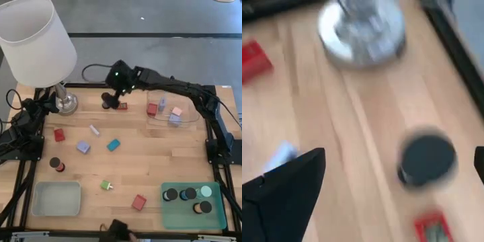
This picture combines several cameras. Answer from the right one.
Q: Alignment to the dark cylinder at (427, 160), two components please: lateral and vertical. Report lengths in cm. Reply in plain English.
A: 2.6 cm right and 3.7 cm down to line up with the dark cylinder at (427, 160).
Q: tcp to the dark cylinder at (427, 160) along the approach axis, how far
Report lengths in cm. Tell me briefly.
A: Approximately 5.9 cm.
